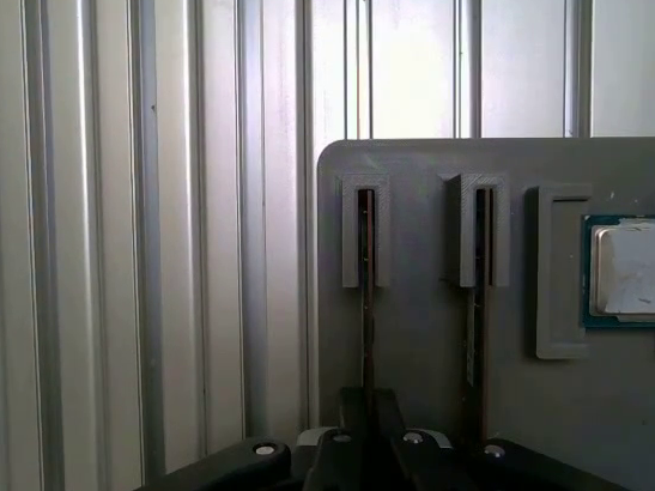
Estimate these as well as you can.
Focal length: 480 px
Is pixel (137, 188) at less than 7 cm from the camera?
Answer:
No.
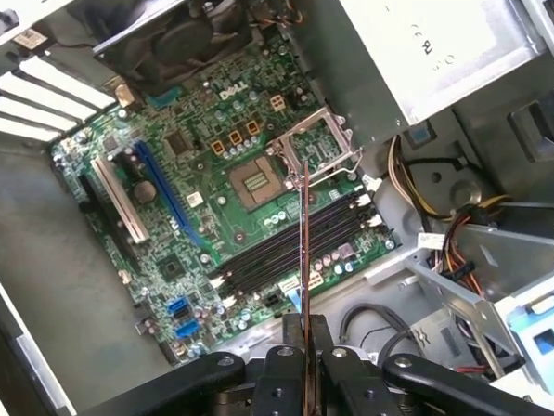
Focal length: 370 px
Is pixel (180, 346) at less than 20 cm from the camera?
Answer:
No.
